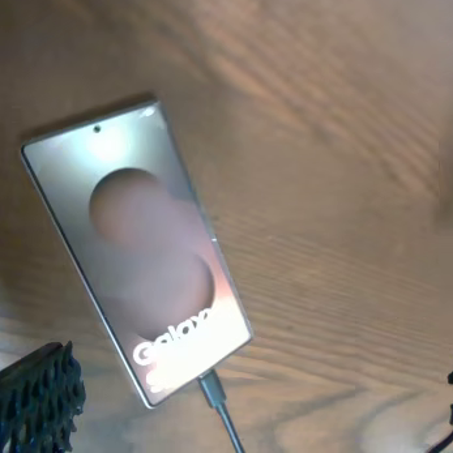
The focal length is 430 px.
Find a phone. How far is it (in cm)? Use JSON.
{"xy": [107, 171], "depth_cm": 22.9}
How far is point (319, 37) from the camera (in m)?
0.324
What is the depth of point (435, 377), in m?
0.424
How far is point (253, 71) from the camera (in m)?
0.291
